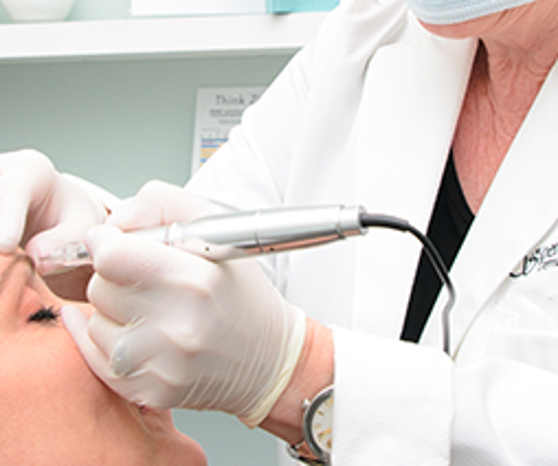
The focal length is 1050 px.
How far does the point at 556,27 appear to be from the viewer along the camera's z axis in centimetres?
128

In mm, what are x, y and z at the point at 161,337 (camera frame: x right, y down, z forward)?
(-93, 82, 836)

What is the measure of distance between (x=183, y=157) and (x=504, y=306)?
1.21m

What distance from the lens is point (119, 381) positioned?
88 centimetres

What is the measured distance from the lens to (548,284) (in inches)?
45.2

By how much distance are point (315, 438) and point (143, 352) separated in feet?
0.54

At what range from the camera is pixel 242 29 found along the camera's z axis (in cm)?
201

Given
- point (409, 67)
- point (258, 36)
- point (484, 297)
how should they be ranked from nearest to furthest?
point (484, 297) → point (409, 67) → point (258, 36)

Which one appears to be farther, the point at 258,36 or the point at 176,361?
the point at 258,36

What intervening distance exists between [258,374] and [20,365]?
240mm

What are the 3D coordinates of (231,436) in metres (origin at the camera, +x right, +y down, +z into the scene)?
(-0.10, 0.44, 2.33)

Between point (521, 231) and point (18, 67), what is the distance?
1375mm

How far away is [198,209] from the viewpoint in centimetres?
107

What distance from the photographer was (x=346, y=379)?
869 mm

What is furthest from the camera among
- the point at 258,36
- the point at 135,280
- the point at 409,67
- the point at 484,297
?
the point at 258,36

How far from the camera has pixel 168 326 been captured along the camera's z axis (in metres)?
0.83

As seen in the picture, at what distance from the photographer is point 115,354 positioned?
2.81 ft

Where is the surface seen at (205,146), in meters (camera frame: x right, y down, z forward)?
(-0.16, -0.18, 2.22)

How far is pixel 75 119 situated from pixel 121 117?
0.32 ft

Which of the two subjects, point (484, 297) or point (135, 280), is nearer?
point (135, 280)

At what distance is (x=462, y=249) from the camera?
1225 millimetres

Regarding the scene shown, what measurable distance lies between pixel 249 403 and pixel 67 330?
0.22m
